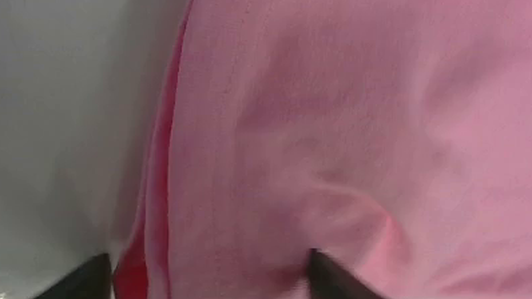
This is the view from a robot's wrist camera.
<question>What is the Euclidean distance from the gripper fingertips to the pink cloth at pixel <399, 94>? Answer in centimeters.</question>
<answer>7</answer>
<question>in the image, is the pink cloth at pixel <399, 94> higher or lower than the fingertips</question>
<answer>higher</answer>
